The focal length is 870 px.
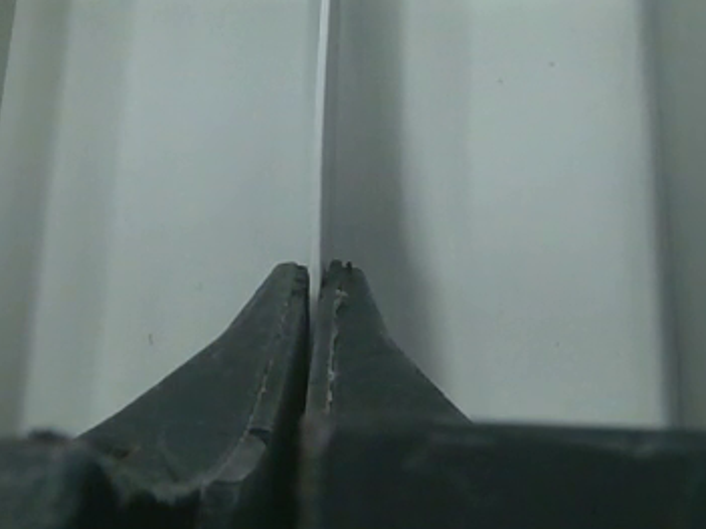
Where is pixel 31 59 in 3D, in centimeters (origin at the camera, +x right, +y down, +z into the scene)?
(-6.2, -4.0, 16.3)

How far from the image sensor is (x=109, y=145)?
0.162m

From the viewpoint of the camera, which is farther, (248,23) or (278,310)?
(248,23)

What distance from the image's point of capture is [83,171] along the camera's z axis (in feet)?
0.530

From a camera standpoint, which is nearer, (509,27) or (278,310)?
(278,310)

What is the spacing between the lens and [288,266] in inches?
5.75

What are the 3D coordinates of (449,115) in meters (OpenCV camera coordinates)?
(0.018, -0.029, 0.164)

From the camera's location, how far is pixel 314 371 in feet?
0.327

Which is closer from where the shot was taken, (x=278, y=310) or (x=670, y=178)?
(x=278, y=310)

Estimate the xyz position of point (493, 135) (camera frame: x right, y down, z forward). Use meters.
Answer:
(0.027, -0.025, 0.163)

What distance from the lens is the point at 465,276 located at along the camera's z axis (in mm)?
161

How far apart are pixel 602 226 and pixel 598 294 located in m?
0.013

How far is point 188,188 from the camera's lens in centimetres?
16.2

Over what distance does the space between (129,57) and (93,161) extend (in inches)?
0.85

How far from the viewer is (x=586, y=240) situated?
6.33 inches

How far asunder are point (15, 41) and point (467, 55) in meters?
0.088

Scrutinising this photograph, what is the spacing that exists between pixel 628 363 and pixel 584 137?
1.67 inches

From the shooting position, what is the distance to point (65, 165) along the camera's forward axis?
0.161 metres

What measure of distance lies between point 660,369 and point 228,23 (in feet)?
0.340

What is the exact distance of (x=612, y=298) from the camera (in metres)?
0.160
